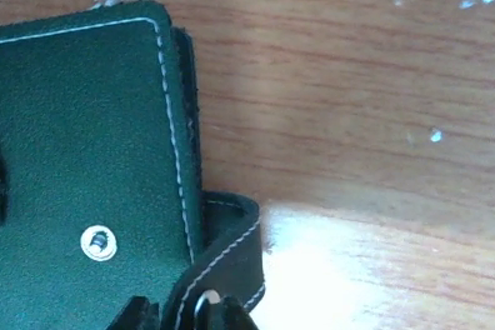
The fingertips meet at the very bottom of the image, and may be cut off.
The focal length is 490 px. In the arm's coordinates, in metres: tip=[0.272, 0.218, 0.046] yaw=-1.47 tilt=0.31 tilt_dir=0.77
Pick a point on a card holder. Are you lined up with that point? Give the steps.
Card holder: pixel (73, 108)
Where the gripper would land: (189, 316)
Offset right in the image: about -0.029 m
Offset up in the image: about 0.038 m
Image right, in the arm's axes = (cos(yaw), sin(yaw)) = (cos(-1.47), sin(-1.47)) = (0.101, -0.995)
Image up, in the arm's axes = (-sin(yaw), cos(yaw)) = (0.995, 0.101)
Move = offset right * image right + offset up * image up = -0.029 * (0.101, -0.995) + 0.038 * (0.995, 0.101) = (0.035, 0.033) m
Target = tip + move = (0.272, 0.218) + (0.035, 0.033) = (0.307, 0.251) m
Length of the move = sqrt(0.035^2 + 0.033^2) = 0.048 m
Lined up (within 0.02 m)? 0.048 >= 0.02, so no
